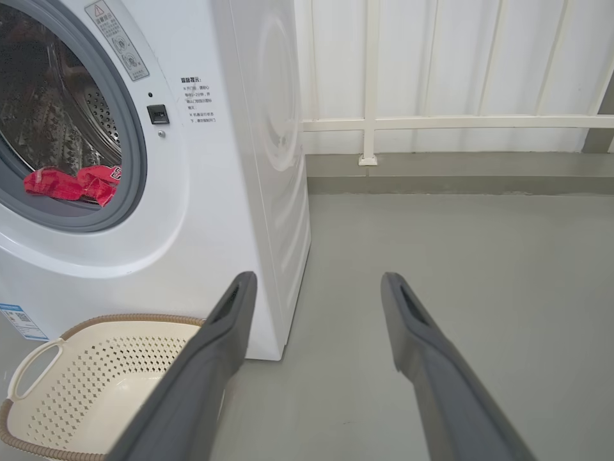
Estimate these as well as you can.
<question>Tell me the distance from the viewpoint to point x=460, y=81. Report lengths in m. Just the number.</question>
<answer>1.114</answer>
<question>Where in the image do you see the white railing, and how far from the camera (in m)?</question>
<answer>x=475, y=121, 1.129 m</answer>
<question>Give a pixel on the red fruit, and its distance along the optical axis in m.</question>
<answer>No red fruit in view.</answer>
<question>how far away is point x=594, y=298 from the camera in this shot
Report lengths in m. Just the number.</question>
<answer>0.658</answer>
